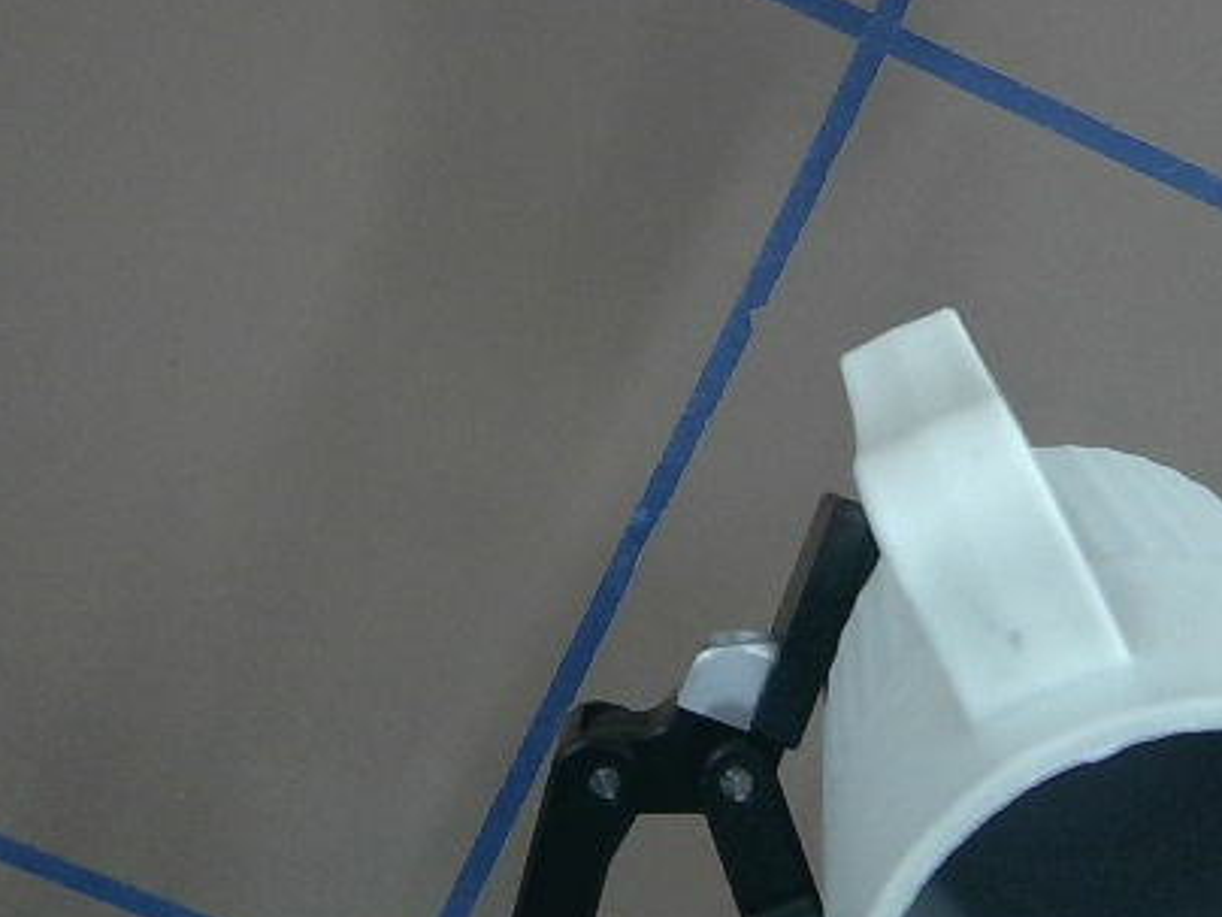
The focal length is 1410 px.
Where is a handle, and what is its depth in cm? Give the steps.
Pixel: (972, 534)
Edges: (881, 558), (1041, 478)
Span in pixels = √((1041 - 881)² + (558 - 478)²) = 179 px
Physical span ≈ 2.1 cm
Distance from the camera = focal length × physical span / span in pixels = 1410 × 2.1 / 179 = 16.5 cm
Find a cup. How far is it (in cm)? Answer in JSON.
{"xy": [1147, 676], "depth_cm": 15.6}
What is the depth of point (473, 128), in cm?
46.7
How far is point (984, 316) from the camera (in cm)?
48.1
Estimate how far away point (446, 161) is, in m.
0.469
